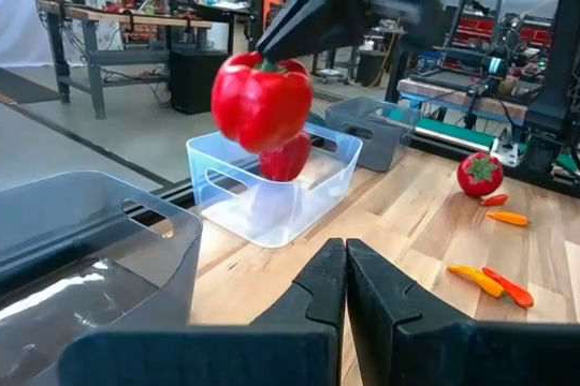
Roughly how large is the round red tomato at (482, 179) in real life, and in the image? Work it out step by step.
Real size ≈ 6.5 cm
Edges: (470, 155), (489, 193)
Size in pixels = sqrt((489 - 470)^2 + (193 - 155)^2) = 42 px
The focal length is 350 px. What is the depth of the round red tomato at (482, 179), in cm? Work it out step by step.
Depth = focal length * real size / size in pixels = 350 * 6.5 / 42 = 54.2 cm
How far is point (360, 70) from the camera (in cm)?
533.5
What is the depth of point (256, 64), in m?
0.27
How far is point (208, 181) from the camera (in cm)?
36.0
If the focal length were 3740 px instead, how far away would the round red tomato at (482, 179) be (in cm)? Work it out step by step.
Depth = focal length * real size / size in pixels = 3740 * 6.5 / 42 = 578.8 cm
